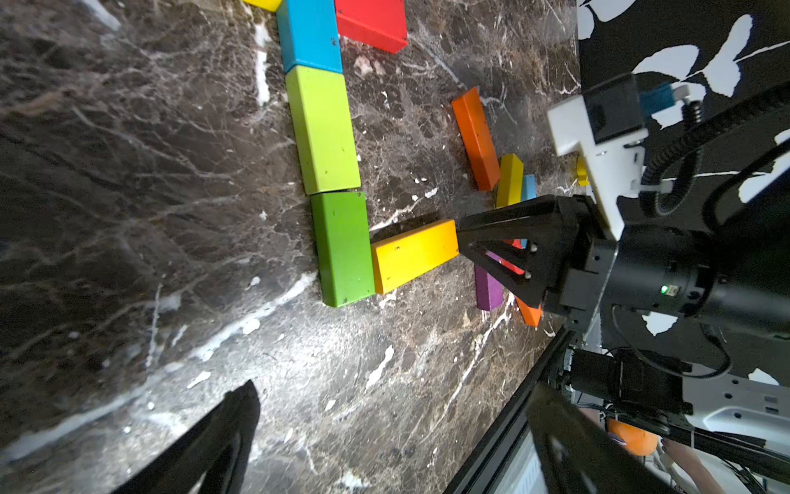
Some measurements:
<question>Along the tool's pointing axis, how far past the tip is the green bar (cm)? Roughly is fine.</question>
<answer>Estimated 8cm.</answer>
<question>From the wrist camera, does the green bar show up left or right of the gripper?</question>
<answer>For the green bar, it's left.</answer>
